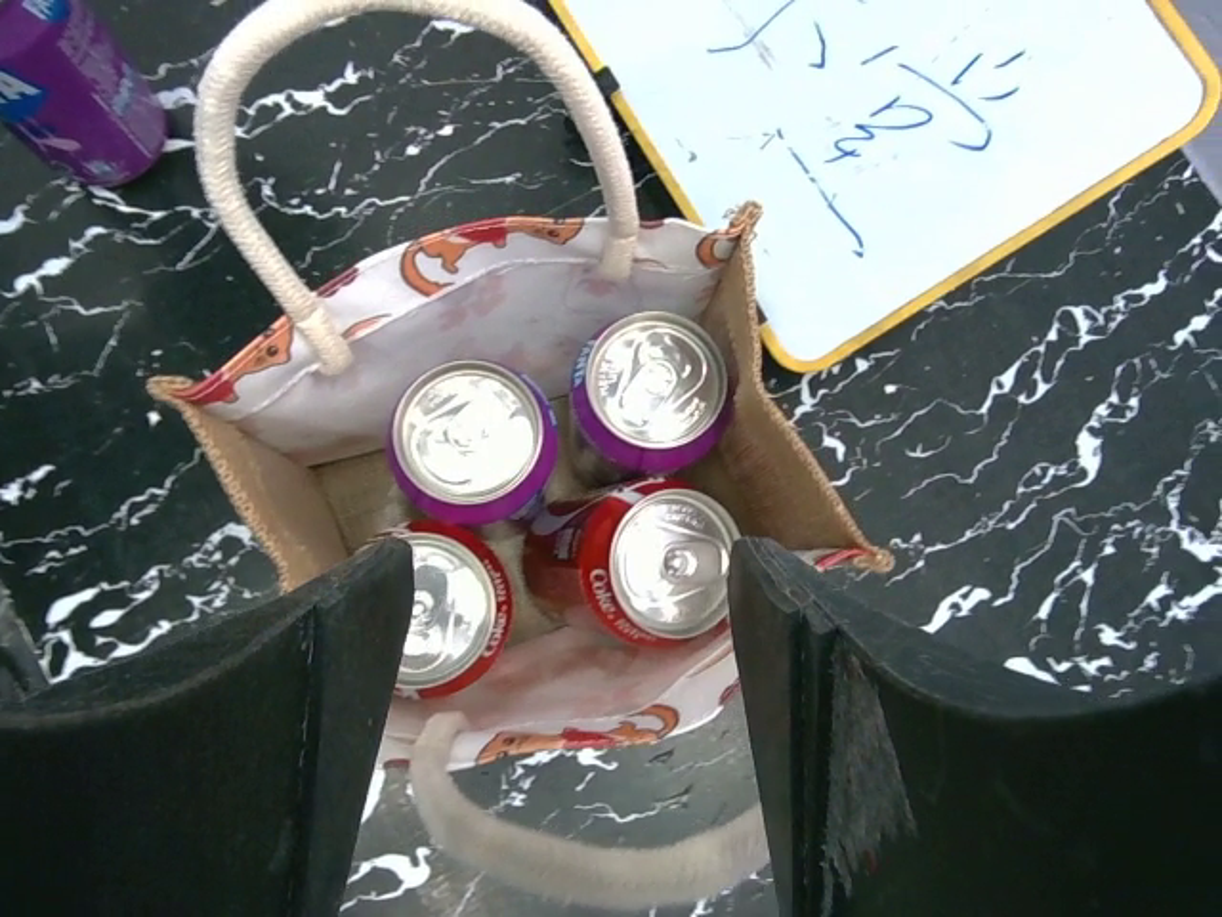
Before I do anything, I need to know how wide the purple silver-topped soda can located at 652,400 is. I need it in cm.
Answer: 6.1 centimetres.
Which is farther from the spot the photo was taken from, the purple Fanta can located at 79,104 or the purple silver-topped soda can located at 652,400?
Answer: The purple Fanta can.
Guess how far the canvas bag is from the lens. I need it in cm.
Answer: 28.3 centimetres.
